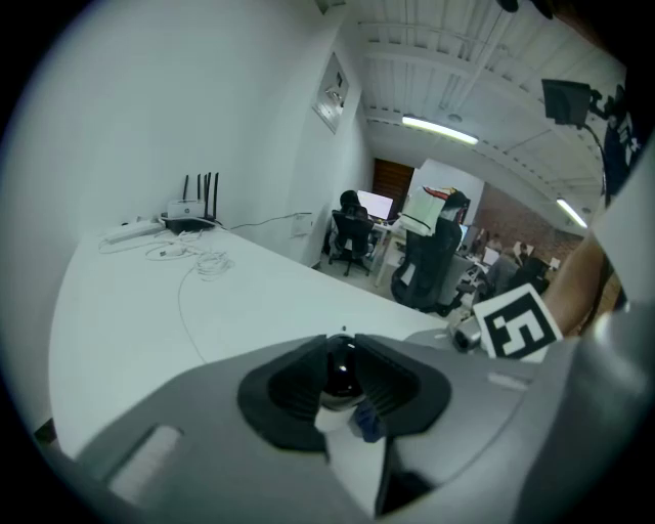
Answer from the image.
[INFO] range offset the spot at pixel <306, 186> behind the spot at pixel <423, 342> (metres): 0.98
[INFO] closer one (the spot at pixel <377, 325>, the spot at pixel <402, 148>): spot at pixel <377, 325>
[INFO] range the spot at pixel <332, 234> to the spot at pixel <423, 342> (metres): 1.96
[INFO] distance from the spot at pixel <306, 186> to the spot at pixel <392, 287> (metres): 1.03
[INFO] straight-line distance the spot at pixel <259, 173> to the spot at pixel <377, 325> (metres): 1.10
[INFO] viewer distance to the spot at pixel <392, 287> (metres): 1.13
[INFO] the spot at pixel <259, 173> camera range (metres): 0.90
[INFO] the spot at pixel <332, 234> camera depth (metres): 2.06
